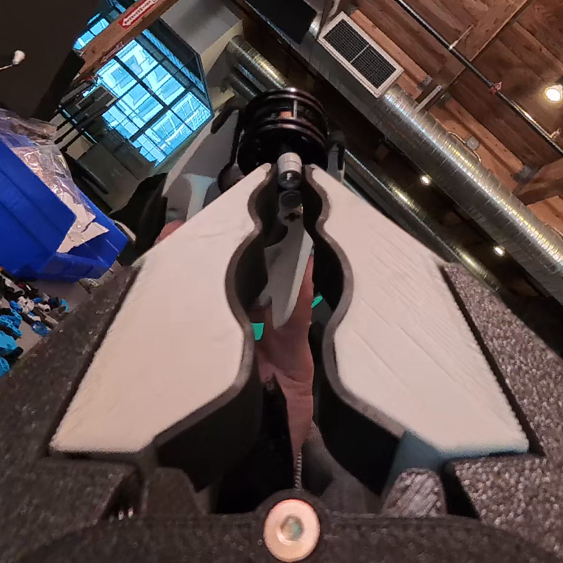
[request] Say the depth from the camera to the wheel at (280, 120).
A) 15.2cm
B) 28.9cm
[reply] A)
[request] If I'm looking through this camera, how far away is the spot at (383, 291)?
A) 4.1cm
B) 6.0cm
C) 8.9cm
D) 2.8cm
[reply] C)
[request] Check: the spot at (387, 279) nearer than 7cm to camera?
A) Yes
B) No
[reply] B)
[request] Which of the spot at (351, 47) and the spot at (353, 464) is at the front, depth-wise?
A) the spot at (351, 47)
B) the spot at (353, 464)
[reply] B)
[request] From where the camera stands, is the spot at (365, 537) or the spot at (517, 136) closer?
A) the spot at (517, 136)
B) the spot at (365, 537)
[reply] B)
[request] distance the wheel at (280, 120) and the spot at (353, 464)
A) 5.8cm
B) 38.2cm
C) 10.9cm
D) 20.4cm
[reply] C)
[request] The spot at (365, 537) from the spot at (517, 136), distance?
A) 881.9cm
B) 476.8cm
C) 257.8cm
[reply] B)
